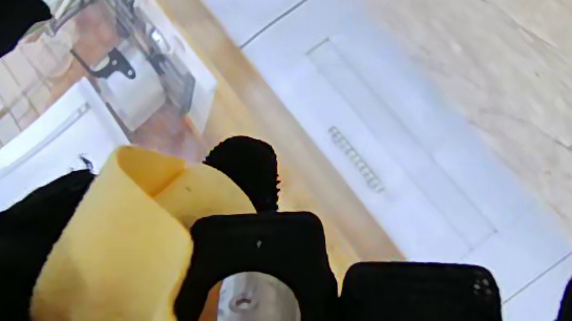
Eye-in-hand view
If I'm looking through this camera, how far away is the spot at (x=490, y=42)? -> About 33.4 cm from the camera.
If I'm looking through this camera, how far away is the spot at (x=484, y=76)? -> About 38.4 cm from the camera.
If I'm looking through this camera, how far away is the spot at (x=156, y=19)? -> About 63.9 cm from the camera.
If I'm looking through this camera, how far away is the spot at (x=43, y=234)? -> About 7.7 cm from the camera.
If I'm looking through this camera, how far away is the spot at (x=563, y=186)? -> About 38.3 cm from the camera.
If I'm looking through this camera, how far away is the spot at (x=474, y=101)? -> About 44.2 cm from the camera.
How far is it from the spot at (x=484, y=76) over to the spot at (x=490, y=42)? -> Straight line: 5.4 cm.
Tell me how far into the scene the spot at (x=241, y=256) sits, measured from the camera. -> 7.4 cm.
